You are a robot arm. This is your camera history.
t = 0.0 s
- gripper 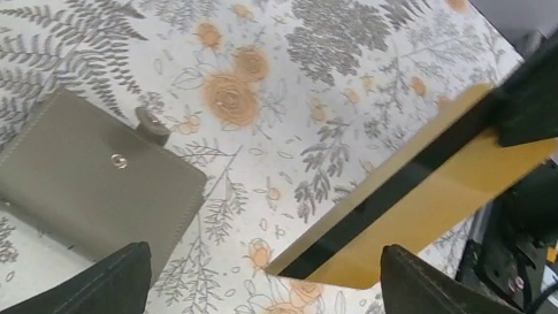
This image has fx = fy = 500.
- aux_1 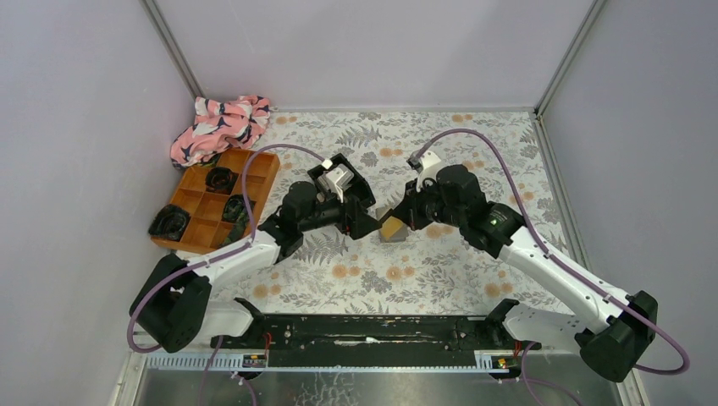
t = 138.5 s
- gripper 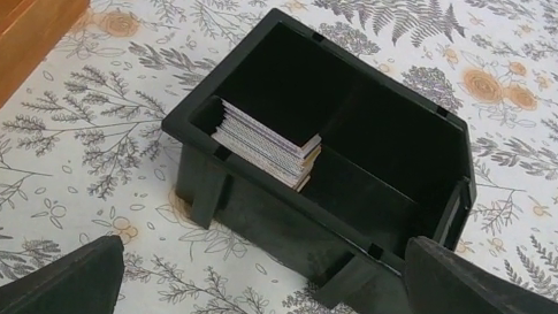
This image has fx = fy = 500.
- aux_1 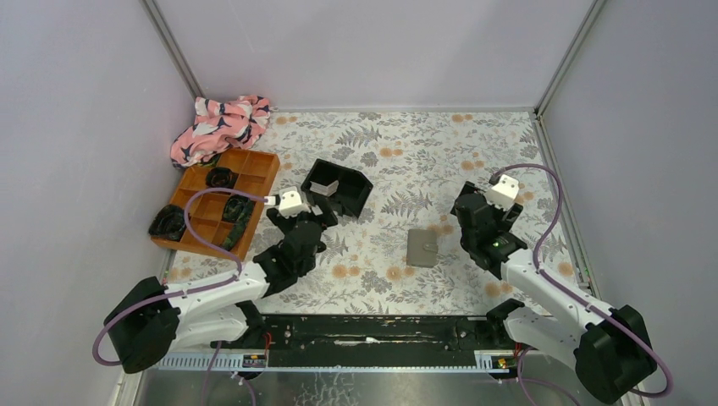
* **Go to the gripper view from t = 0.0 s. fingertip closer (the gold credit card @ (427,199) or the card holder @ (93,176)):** the gold credit card
